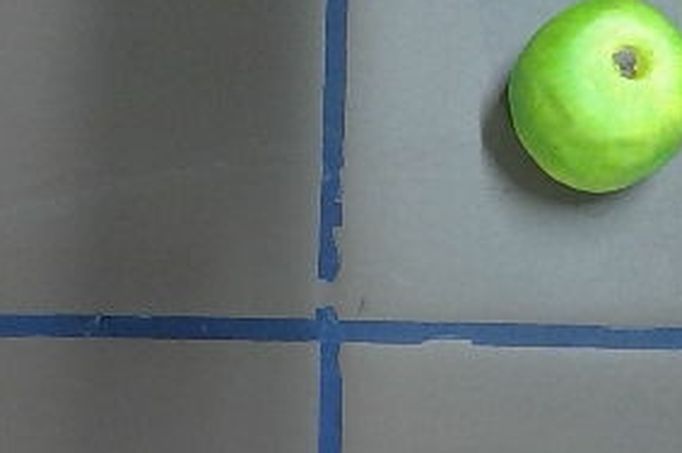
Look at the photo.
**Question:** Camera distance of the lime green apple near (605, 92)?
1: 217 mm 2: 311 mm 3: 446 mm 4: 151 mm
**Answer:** 3

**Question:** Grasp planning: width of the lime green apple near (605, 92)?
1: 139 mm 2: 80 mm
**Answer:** 2

